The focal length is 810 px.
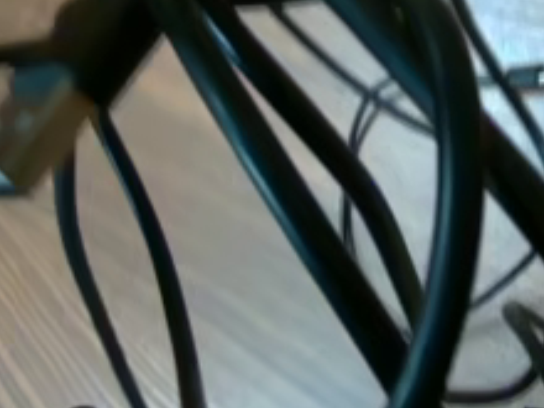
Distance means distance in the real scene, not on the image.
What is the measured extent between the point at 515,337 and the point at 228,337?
155mm

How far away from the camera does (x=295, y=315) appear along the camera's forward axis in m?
0.382

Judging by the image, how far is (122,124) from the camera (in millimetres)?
495

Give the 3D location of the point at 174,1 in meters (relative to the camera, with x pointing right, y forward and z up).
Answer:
(-0.011, 0.094, 0.024)

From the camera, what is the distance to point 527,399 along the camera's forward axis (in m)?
0.299

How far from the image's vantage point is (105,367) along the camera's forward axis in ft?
1.552

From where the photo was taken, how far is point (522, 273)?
307 mm

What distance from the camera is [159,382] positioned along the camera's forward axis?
440mm

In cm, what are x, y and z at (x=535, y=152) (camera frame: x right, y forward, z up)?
(10.4, 31.0, 2.1)

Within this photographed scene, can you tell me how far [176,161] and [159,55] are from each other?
71 millimetres

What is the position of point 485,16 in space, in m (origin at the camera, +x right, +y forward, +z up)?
(0.092, 0.333, 0.080)

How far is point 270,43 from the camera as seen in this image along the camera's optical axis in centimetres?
42.0

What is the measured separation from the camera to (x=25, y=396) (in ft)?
1.712

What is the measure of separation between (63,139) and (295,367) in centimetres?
29.7

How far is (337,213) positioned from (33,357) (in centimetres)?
25.4

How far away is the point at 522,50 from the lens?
1.048ft

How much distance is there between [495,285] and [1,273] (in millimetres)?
371

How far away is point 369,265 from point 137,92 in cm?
20.8
